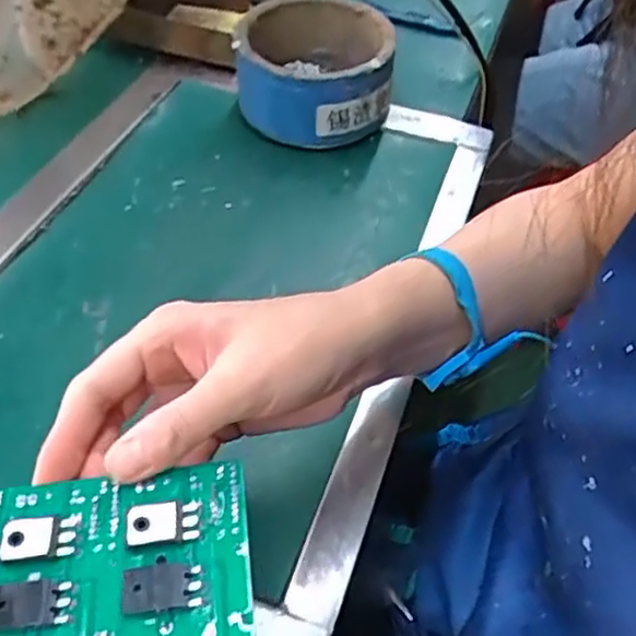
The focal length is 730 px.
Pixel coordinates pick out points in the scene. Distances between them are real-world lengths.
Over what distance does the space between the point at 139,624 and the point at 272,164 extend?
15.22 inches

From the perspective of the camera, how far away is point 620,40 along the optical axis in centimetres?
100.8

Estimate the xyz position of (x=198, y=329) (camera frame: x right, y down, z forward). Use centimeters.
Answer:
(-4.7, 0.5, 28.8)

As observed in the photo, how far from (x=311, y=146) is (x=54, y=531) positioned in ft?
1.28

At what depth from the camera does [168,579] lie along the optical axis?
0.24m

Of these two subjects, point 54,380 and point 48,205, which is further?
point 48,205

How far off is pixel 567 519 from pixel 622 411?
60 mm

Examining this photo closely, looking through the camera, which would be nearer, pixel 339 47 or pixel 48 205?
pixel 48 205

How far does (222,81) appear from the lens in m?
0.63

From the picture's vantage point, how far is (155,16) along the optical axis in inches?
25.39

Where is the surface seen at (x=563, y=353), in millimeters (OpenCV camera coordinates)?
(108, 16, 323)

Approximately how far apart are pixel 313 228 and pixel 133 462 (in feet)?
0.94

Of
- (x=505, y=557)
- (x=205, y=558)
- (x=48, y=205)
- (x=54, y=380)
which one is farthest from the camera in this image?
(x=48, y=205)

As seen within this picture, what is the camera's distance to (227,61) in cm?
63.8

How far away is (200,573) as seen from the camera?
0.812 feet

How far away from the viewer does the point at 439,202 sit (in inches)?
21.10

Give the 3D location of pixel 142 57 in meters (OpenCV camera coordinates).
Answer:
(-0.157, -0.234, 0.657)

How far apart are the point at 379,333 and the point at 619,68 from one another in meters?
0.88

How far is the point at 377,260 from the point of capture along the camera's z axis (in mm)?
507

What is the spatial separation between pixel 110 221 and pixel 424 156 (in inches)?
9.61

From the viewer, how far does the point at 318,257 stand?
1.643 feet

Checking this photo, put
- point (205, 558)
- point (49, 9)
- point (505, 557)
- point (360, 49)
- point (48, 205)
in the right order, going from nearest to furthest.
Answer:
1. point (205, 558)
2. point (505, 557)
3. point (48, 205)
4. point (49, 9)
5. point (360, 49)

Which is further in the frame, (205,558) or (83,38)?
(83,38)
